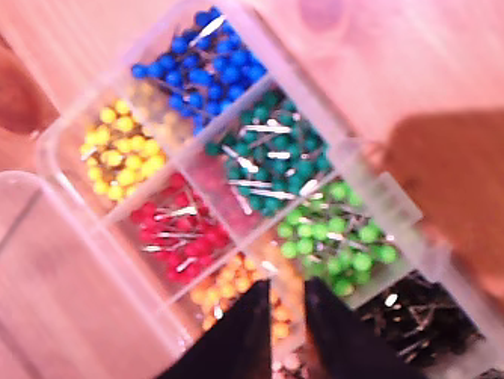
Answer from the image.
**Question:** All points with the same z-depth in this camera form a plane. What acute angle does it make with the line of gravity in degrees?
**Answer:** 66 degrees.

